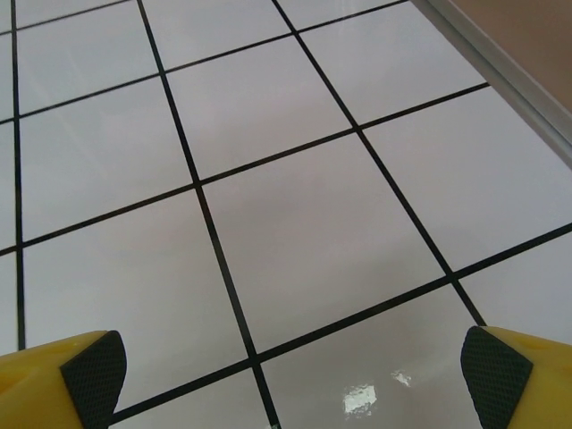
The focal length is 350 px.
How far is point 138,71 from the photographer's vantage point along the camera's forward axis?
24.8 cm

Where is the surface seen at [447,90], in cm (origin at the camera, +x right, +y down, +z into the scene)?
(10.3, -8.1, 22.4)

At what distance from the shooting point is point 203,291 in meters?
0.171

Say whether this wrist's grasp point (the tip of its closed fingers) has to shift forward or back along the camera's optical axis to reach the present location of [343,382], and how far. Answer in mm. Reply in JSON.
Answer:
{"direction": "forward", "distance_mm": 56}

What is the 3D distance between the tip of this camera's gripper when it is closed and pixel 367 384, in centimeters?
7.4

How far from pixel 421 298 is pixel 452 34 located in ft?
0.644

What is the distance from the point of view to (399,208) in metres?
0.187

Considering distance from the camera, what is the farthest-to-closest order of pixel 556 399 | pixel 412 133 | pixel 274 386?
pixel 412 133 → pixel 274 386 → pixel 556 399

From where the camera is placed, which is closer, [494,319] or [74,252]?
[494,319]

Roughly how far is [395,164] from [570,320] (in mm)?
109

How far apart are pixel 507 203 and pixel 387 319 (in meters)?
0.092

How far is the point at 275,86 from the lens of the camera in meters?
0.234

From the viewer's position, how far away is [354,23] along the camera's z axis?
0.260 m

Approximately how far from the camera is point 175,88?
0.237 m

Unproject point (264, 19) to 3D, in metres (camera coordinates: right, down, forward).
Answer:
(-0.016, -0.152, 0.268)

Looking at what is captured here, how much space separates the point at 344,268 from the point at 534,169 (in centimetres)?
12.2

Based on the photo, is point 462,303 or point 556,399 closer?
point 556,399

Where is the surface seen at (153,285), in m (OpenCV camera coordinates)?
(-0.066, 0.033, 0.174)

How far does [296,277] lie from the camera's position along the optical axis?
172mm

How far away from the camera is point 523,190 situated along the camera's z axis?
187 millimetres

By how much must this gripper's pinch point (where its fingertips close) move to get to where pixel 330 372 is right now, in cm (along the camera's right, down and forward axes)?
(1.7, 3.2, 5.9)

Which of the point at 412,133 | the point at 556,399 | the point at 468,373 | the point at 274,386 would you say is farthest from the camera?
the point at 412,133

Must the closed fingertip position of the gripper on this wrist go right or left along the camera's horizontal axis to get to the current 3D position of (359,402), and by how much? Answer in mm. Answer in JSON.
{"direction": "right", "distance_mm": 29}

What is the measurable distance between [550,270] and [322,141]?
0.439ft

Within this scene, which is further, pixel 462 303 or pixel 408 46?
pixel 408 46

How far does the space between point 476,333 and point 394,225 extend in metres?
0.099

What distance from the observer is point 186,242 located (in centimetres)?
18.4
